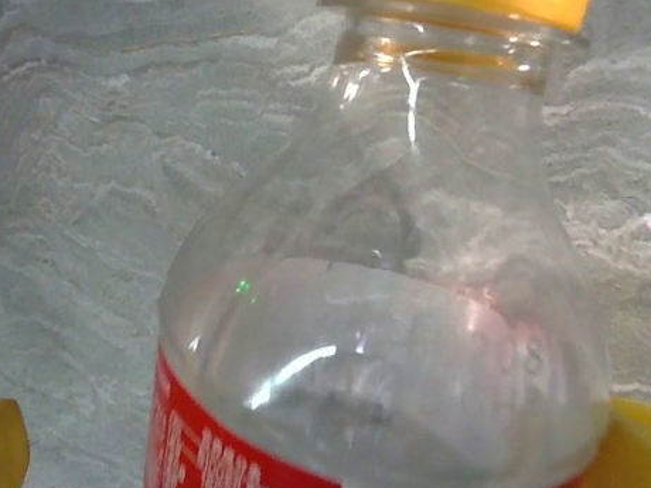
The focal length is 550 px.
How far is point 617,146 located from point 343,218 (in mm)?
49

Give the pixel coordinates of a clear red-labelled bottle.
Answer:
(395,357)

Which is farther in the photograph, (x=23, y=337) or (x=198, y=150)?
(x=23, y=337)

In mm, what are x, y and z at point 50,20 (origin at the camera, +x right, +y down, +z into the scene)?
(-56, -46, 106)

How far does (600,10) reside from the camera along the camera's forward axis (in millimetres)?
92

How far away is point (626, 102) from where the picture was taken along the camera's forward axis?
0.315 ft

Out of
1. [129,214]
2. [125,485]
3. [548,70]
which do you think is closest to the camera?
[548,70]

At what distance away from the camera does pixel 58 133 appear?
4.47 inches

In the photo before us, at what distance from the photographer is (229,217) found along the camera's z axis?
11.2cm

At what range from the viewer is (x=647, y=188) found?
0.100 m

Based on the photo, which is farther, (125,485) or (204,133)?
(125,485)

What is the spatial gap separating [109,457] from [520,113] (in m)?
0.125

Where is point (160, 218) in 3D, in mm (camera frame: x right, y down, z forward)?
(-35, -5, 116)

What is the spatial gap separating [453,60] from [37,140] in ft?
0.287

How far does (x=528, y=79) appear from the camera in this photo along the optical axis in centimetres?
9.6

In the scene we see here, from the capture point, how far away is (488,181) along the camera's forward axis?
102mm

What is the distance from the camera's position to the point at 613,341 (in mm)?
110

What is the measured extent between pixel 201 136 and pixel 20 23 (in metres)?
0.045
